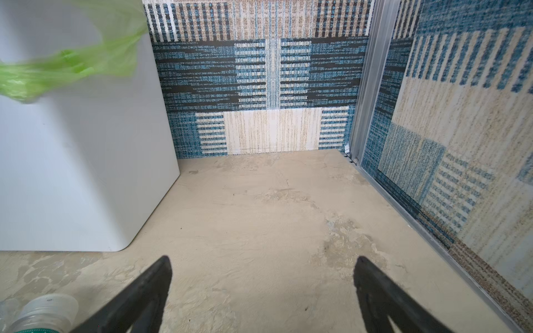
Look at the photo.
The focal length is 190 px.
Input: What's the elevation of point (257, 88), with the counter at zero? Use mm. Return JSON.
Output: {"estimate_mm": 149}
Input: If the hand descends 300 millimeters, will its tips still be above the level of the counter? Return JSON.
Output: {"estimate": false}
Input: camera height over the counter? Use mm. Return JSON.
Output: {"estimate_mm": 222}
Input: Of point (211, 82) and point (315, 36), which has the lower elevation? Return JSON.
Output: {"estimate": "point (211, 82)"}
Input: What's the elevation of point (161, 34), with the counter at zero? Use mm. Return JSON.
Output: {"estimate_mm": 256}
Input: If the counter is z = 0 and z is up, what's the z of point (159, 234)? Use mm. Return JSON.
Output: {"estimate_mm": 0}
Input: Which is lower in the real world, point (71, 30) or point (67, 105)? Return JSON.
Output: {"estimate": "point (67, 105)"}
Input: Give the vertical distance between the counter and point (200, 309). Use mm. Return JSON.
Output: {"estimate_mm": 0}
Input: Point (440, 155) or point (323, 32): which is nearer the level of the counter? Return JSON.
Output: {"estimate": "point (440, 155)"}
